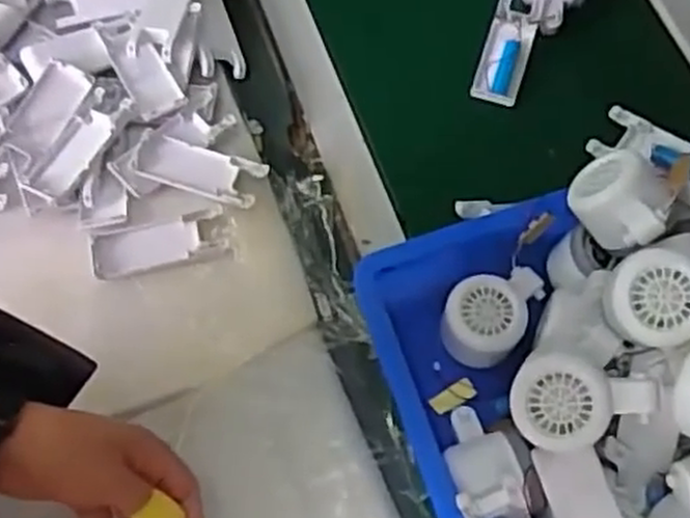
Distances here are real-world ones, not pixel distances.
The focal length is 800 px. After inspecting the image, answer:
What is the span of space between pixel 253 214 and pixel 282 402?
6.04 inches

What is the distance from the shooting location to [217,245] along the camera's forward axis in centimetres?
62.3

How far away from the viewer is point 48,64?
26.92 inches

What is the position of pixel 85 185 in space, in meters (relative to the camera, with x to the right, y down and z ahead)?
(-0.207, -0.059, 0.654)

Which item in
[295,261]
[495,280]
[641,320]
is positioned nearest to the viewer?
[641,320]

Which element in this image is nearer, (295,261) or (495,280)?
(495,280)

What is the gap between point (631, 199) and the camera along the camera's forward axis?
50.2 cm

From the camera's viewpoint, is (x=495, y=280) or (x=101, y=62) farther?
(x=101, y=62)

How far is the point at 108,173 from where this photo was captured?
2.128 ft

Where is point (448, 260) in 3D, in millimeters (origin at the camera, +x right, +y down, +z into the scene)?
(74, 1, 571)

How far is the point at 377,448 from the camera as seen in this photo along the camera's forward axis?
0.573 metres

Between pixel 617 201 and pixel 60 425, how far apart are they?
36.1cm

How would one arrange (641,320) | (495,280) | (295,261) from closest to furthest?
1. (641,320)
2. (495,280)
3. (295,261)

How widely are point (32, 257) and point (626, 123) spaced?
0.462 meters

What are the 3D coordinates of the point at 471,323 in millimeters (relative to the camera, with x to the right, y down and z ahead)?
(88, 45, 554)

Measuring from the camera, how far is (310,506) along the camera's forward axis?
56.0 centimetres

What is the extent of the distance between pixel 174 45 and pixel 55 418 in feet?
1.134

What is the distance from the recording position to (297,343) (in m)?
0.601

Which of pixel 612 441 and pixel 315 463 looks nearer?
pixel 612 441

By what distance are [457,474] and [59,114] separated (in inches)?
17.00

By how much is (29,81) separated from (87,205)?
123 mm

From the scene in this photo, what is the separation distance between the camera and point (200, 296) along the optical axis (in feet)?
2.010

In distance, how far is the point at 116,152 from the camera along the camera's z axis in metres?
0.656
